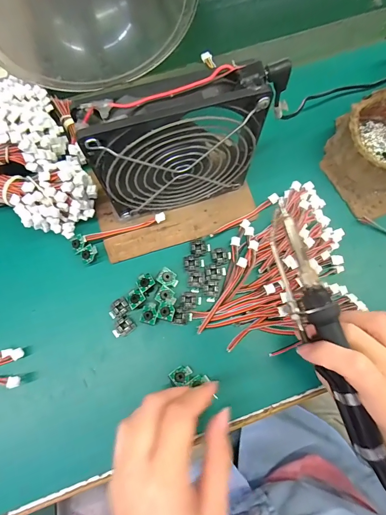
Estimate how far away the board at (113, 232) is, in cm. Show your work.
Endpoints: (72, 245), (165, 214)
True size ≈ 8.9 cm
Size in the image = √((165 − 72)² + (245 − 214)²) = 98 px
Focal length ≈ 310 px
Distance = focal length × true size / size in the image = 310 × 8.9 / 98 = 28.2 cm
